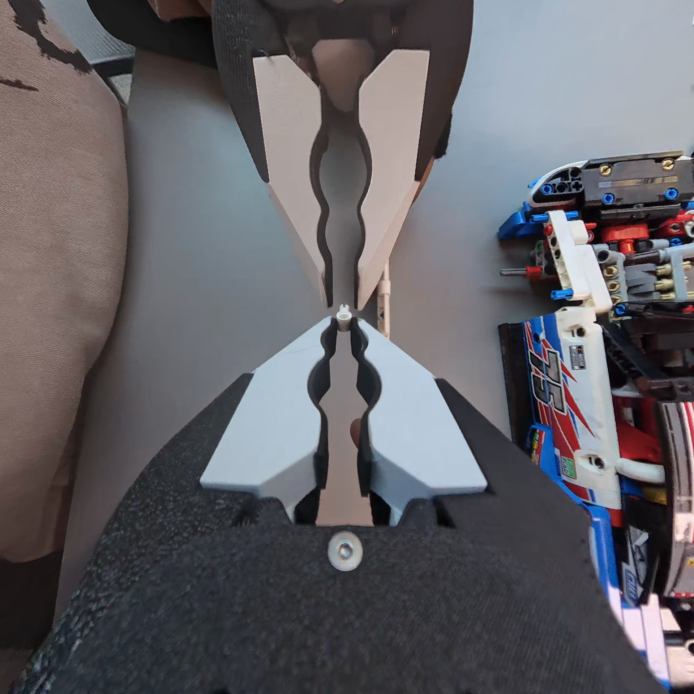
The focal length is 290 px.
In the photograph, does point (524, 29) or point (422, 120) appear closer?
point (422, 120)

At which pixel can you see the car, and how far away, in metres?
(586,375), 0.145 metres

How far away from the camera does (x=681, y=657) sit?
13.0 centimetres

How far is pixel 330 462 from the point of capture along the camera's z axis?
19.3 centimetres

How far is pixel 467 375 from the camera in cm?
19.2

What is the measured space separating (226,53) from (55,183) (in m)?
0.134

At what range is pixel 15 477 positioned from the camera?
162 millimetres

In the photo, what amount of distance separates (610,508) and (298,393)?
0.161 metres

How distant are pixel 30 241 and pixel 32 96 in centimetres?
7.9

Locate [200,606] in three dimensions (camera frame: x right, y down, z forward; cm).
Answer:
(-2.2, 3.9, 4.3)

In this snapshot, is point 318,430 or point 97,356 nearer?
point 318,430

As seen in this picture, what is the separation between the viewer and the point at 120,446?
202mm

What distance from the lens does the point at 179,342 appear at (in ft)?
0.676

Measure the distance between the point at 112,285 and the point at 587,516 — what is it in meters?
0.303

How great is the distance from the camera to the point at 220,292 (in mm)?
207

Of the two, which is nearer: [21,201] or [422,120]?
[422,120]

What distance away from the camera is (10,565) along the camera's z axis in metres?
0.230

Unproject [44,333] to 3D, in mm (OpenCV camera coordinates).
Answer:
(-167, -8, 161)
